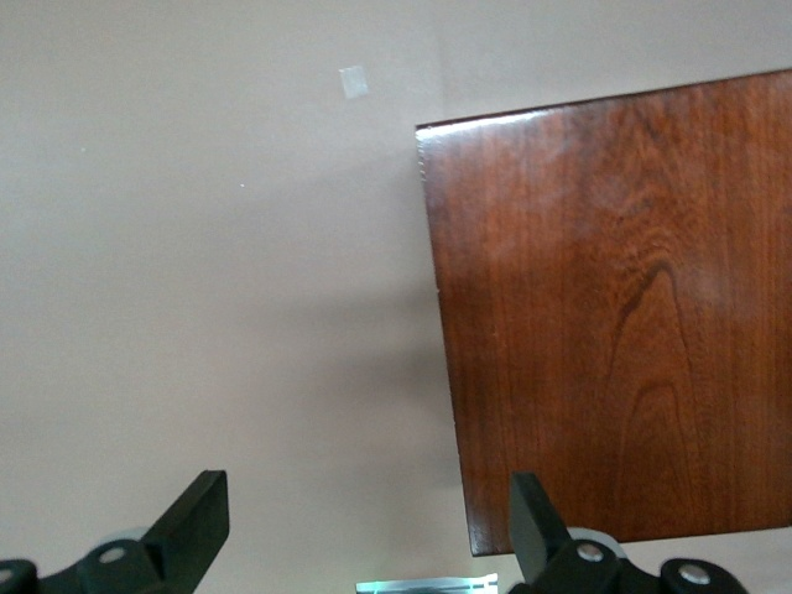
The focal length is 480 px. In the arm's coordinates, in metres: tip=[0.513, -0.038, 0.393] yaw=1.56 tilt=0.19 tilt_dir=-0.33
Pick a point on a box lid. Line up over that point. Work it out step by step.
Box lid: pixel (618, 311)
Where the gripper would land: (410, 263)
Error right in the picture ≈ 0.155 m
Error up in the picture ≈ 0.003 m
Picture right, in the arm's axes = (cos(yaw), sin(yaw)) = (cos(1.56), sin(1.56)) = (0.011, 1.000)
Picture up, in the arm's axes = (-sin(yaw), cos(yaw)) = (-1.000, 0.011)
Move = error right × picture right + error up × picture up = 0.155 × (0.011, 1.000) + 0.003 × (-1.000, 0.011) = (-0.001, 0.155) m
Goal = tip + move = (0.513, -0.038) + (-0.001, 0.155) = (0.512, 0.117) m
Distance to move = √((-0.001)² + 0.155²) = 0.155 m
Lined up already (within 0.02 m)? 0.155 ≥ 0.02, so no
